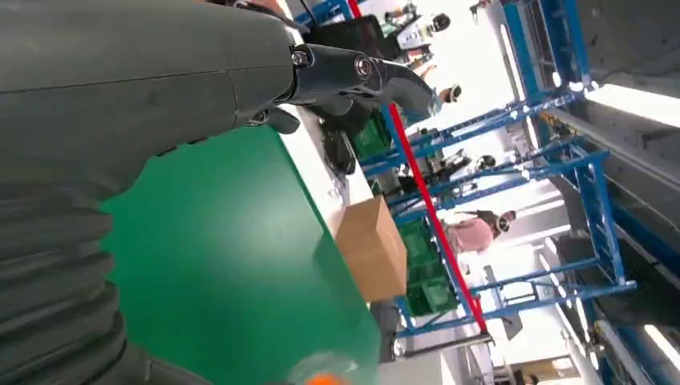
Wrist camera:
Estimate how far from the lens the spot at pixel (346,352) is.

0.80 metres

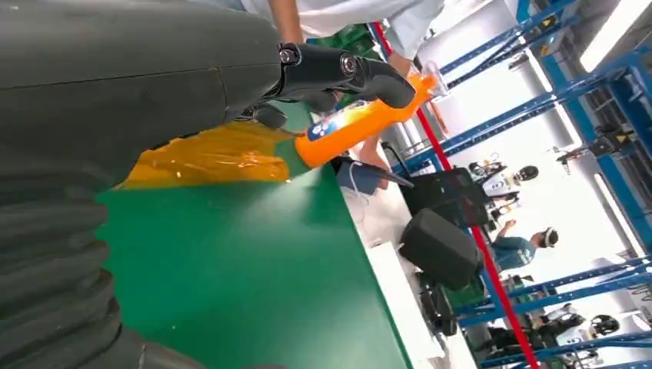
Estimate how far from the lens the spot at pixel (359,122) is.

0.62 metres

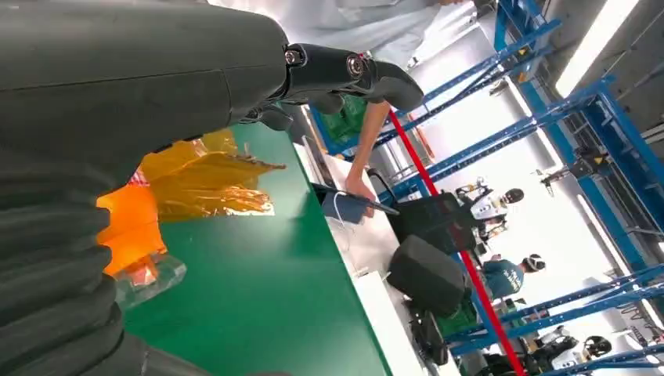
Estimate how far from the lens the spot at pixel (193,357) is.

0.35 metres

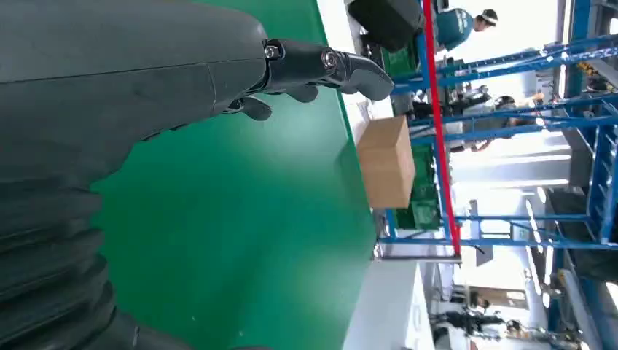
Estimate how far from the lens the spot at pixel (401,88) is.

2.52 metres

